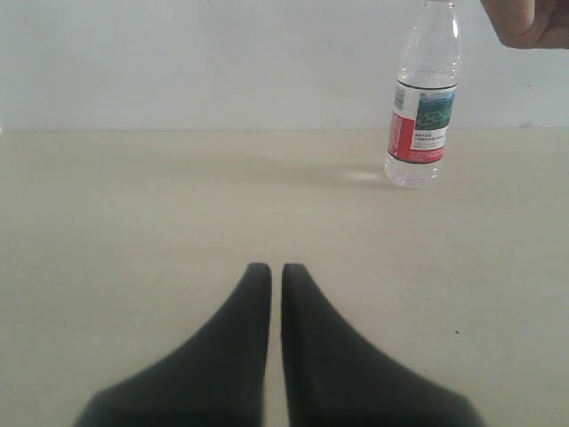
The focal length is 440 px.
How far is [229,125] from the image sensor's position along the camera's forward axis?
67.1 centimetres

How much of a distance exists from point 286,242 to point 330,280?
0.07 metres

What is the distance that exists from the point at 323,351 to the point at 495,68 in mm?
651

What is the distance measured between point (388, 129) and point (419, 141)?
0.621ft

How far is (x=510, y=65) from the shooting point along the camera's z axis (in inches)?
24.23

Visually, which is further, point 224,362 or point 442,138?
point 442,138

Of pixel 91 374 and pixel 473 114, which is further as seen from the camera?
pixel 473 114

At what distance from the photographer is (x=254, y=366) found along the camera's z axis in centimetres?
6.8

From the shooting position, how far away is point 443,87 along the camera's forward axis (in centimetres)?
46.5

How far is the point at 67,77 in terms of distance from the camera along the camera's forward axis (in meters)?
0.63

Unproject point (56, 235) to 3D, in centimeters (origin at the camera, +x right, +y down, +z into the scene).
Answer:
(-23.6, 4.3, 46.0)

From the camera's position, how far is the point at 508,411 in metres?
0.29

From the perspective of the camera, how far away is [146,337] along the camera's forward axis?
1.126ft

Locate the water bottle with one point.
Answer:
(423, 98)

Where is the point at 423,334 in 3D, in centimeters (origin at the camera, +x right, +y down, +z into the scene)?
(10.9, 10.9, 34.2)

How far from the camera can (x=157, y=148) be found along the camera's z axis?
2.092 ft

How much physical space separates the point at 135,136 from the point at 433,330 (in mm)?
512

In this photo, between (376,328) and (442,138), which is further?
(442,138)
